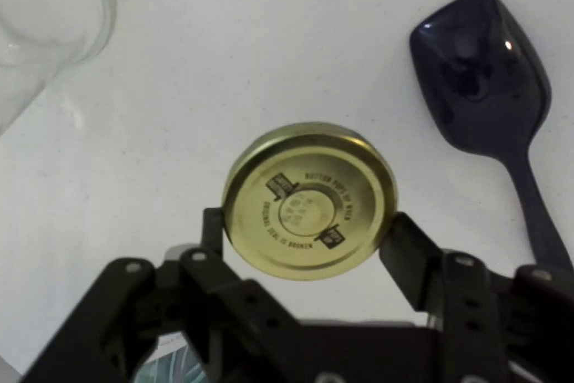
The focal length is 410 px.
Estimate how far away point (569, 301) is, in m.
0.102
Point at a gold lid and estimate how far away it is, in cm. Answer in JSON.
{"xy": [311, 205], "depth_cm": 15.3}
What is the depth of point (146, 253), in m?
0.328
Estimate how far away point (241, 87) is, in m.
0.237
